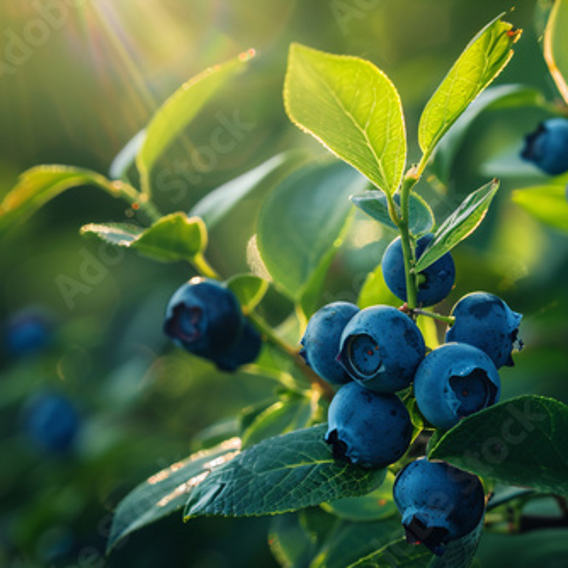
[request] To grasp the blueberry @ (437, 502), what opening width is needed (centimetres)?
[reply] 1.5 cm
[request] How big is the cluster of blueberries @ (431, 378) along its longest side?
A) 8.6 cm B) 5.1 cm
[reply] B)
